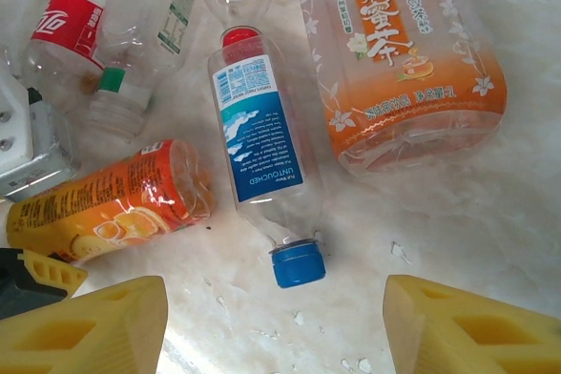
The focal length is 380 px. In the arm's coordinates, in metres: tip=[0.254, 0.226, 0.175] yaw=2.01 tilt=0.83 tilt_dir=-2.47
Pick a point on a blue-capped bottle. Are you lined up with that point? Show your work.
Blue-capped bottle: at (276, 181)
Going straight down, the gripper lands at: (337, 292)
Error right in the picture: about -0.026 m
Error up in the picture: about 0.061 m
Picture right, in the arm's axes = (cos(yaw), sin(yaw)) = (cos(2.01), sin(2.01)) = (-0.425, 0.905)
Picture up, in the arm's axes = (-sin(yaw), cos(yaw)) = (-0.905, -0.425)
Move = error right * picture right + error up * picture up = -0.026 * (-0.425, 0.905) + 0.061 * (-0.905, -0.425) = (-0.044, -0.049) m
Goal = tip + move = (0.254, 0.226) + (-0.044, -0.049) = (0.210, 0.177) m
Length of the move = sqrt((-0.044)^2 + (-0.049)^2) = 0.066 m
Lined up (within 0.02 m)? 0.066 >= 0.02, so no
